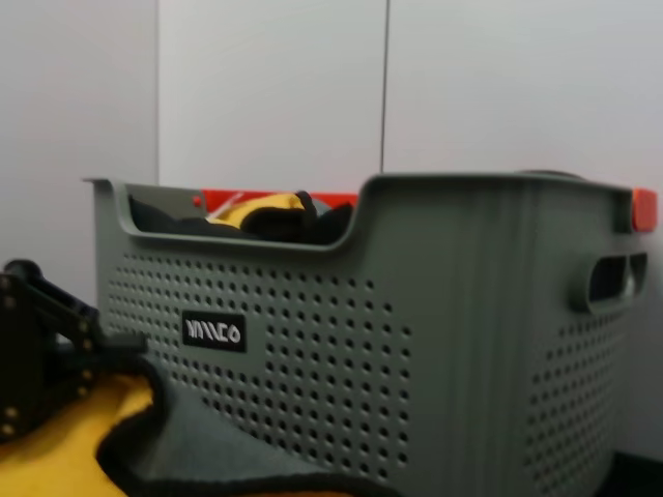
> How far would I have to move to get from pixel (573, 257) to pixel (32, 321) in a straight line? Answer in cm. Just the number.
26.3
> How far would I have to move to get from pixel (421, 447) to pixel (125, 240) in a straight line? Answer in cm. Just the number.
25.0
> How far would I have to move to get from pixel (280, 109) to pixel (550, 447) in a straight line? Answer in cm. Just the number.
51.5
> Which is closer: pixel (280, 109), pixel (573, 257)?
pixel (573, 257)
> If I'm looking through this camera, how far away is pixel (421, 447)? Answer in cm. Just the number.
29.9
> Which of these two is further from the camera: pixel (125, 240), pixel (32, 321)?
pixel (125, 240)
